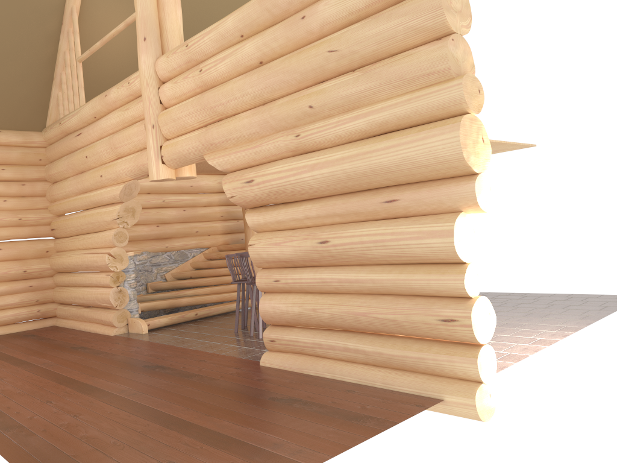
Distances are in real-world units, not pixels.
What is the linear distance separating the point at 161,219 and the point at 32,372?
518cm

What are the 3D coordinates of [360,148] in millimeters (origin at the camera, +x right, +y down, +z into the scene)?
(517, -827, 5298)

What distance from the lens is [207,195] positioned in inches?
508

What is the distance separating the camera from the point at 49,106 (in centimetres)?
1190

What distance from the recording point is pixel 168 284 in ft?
38.5

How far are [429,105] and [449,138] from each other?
42cm

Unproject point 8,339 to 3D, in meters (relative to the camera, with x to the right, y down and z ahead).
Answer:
(-5.97, 2.14, 10.64)

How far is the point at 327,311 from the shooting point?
226 inches

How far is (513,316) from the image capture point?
818 centimetres

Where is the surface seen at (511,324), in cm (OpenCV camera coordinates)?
(289, 133, 762)

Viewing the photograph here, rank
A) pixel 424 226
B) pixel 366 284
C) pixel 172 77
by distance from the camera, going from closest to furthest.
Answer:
1. pixel 424 226
2. pixel 366 284
3. pixel 172 77

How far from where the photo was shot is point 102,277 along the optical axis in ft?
33.3

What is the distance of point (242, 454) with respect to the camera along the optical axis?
12.8 feet

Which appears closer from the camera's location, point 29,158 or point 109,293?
point 109,293

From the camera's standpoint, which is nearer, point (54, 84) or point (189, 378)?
point (189, 378)

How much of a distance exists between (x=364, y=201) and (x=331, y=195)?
55 centimetres

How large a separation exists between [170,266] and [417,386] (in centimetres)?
844

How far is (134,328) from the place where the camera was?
9.92 metres

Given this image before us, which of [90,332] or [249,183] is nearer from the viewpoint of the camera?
[249,183]

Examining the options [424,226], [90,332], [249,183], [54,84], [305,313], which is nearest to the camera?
[424,226]

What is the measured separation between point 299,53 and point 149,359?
4.61 metres

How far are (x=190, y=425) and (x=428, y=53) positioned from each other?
3852 mm

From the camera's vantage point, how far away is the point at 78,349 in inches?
344
